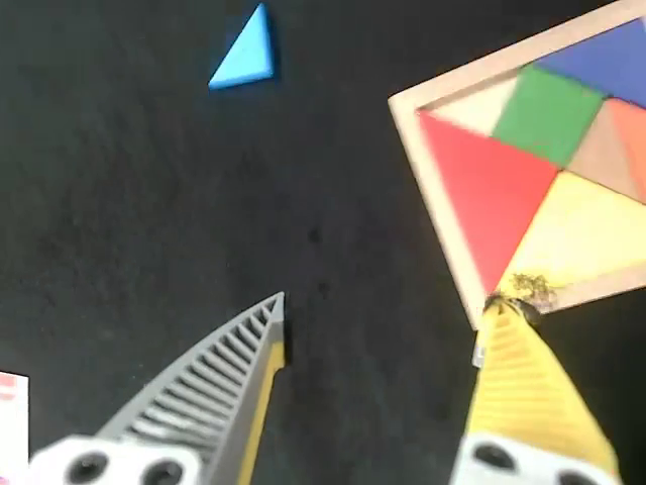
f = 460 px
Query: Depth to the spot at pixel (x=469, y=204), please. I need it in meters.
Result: It's roughly 0.213 m from the lens.
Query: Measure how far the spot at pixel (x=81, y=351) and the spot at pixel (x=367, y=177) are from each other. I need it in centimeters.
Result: It's about 20.2 cm.
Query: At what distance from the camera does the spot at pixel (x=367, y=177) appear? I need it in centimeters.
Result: 23.2 cm from the camera.
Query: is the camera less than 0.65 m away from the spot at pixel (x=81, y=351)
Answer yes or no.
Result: yes
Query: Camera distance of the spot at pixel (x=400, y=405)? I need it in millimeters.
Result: 234 mm from the camera.
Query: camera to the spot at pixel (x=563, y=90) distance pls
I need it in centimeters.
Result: Maybe 20.4 cm.
